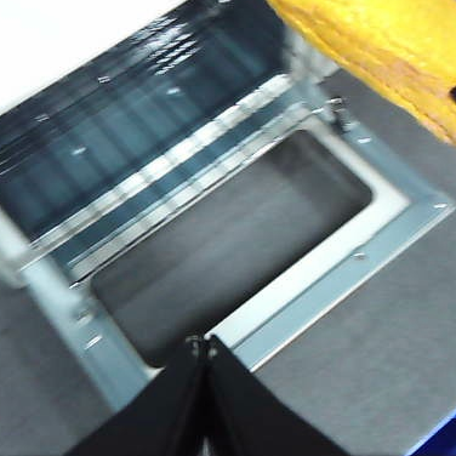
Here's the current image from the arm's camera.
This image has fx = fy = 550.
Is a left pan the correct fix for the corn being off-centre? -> No.
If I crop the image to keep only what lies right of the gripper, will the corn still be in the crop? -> Yes.
